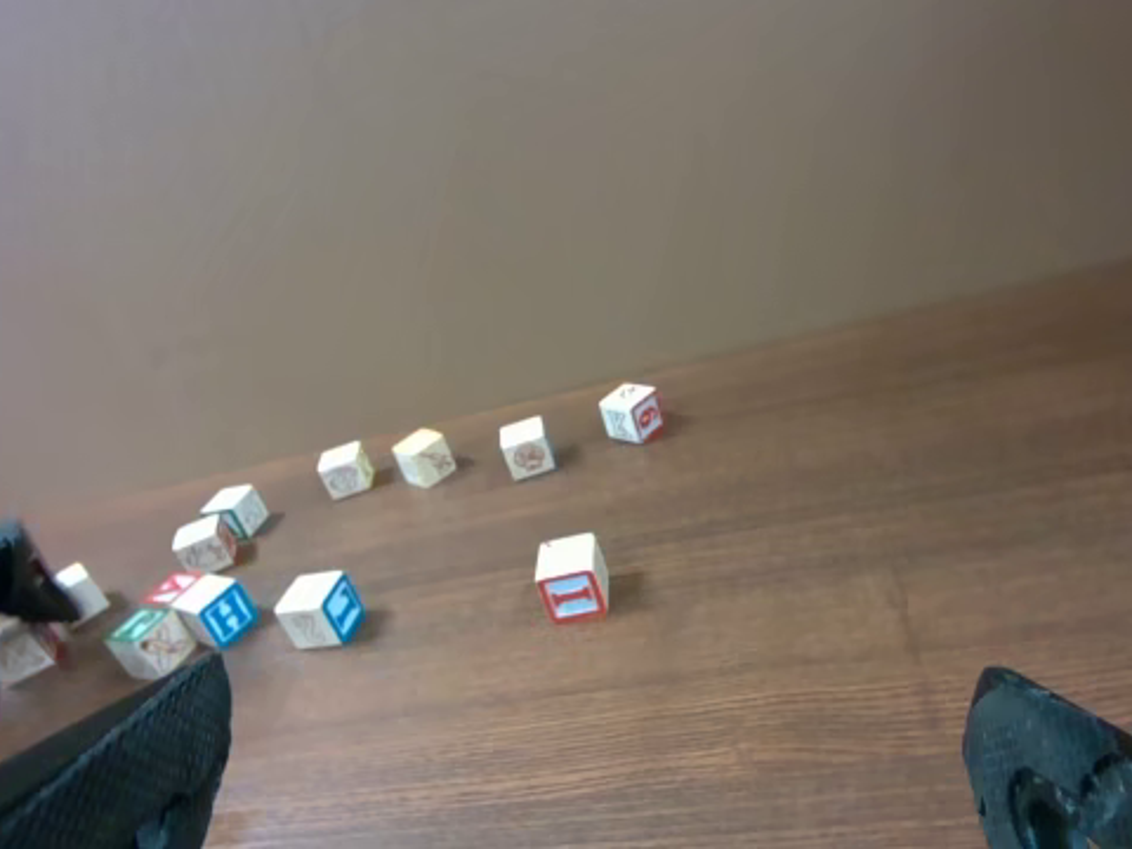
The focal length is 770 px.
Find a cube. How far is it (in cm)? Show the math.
Position in the image: (571, 578)
Edges: (563, 538), (581, 618)
Size in pixels = √((581 - 563)² + (618 - 538)²) = 82 px
Actual size ≈ 4.1 cm
Distance = focal length × actual size / size in pixels = 770 × 4.1 / 82 = 38.5 cm
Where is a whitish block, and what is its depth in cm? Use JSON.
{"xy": [425, 458], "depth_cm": 55.1}
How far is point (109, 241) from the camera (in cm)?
60.7
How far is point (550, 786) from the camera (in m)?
0.30
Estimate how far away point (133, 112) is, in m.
0.56
